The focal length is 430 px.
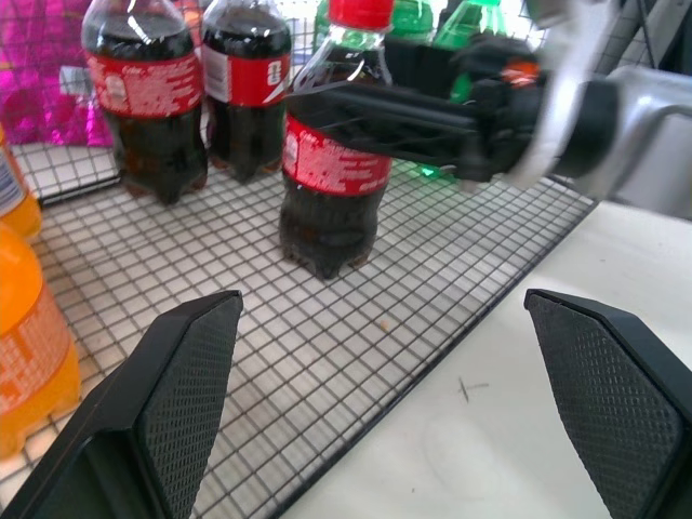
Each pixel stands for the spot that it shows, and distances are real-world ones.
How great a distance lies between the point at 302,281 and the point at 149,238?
0.107 meters

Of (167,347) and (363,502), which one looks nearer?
(167,347)

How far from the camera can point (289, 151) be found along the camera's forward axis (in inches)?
8.94

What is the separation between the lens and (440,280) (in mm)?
290

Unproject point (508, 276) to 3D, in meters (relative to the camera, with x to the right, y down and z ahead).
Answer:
(0.116, 0.010, 0.303)

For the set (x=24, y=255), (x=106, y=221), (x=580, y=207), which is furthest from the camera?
(x=580, y=207)

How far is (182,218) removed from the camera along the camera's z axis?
302 millimetres

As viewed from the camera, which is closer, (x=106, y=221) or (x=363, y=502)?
(x=363, y=502)

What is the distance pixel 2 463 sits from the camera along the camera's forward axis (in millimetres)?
173

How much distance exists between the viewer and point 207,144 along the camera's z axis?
1.074 feet

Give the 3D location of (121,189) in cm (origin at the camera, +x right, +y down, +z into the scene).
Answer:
(-16.9, -5.4, 31.8)

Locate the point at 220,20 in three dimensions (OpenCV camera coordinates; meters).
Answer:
(-0.081, -0.155, 0.269)

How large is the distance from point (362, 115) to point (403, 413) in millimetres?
144

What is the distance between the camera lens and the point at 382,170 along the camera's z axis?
22.8cm

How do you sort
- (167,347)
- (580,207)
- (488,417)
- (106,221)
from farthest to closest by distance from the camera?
(580,207) → (106,221) → (488,417) → (167,347)

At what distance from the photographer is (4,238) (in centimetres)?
14.8

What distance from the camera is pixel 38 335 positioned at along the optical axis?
156mm

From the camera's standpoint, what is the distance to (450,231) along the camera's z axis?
1.088 ft

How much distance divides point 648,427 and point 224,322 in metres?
0.079

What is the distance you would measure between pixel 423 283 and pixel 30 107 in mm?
338

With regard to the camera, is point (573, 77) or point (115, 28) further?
point (115, 28)

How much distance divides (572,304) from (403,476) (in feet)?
0.453

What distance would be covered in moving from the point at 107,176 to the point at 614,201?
333 millimetres
